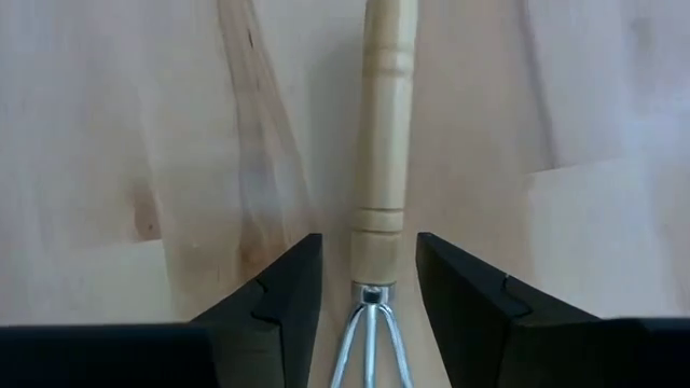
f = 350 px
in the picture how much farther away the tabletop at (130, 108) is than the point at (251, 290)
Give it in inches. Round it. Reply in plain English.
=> 2 inches behind.
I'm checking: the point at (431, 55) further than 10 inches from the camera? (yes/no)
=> no
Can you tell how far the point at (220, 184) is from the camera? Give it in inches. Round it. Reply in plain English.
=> That's 5 inches.
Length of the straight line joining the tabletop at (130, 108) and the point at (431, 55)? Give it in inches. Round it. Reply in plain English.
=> About 4 inches.
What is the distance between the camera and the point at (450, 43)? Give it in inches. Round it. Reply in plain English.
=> About 5 inches.
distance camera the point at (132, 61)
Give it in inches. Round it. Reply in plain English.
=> The camera is 5 inches from the point at (132, 61).
